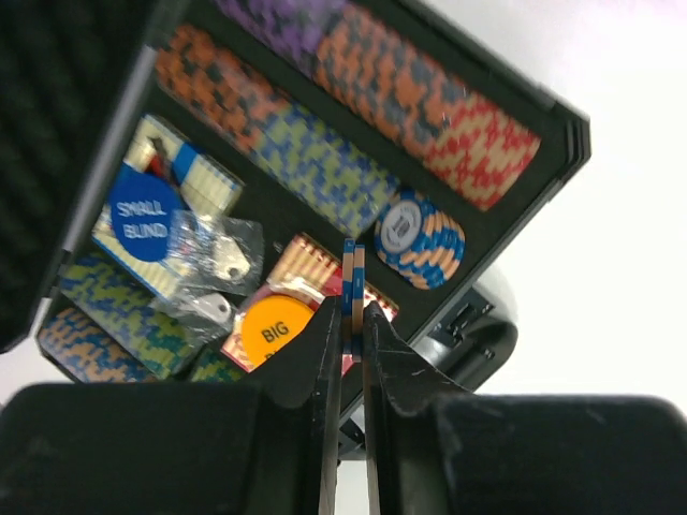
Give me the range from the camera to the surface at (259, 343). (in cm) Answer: The camera is 22.4 centimetres from the surface at (259, 343).
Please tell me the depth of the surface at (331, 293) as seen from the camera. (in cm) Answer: Its depth is about 22.0 centimetres.
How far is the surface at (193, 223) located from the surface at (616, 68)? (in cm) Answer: Straight line: 23.4 centimetres.
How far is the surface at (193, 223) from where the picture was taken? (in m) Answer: Looks like 0.225 metres.
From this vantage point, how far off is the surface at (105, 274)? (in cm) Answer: 26.3 centimetres or so.
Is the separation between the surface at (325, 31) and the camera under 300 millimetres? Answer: yes
